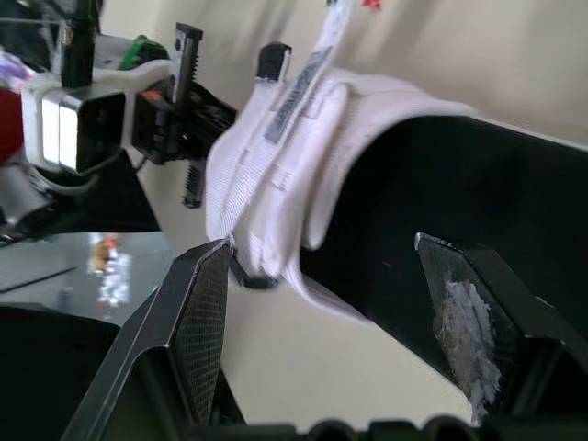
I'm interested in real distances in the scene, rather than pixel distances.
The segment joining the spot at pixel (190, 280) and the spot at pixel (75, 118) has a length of 15 cm.
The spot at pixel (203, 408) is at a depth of 7 cm.
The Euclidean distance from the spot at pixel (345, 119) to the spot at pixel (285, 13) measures 16 cm.
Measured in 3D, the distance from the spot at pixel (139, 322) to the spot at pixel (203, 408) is 2 cm.
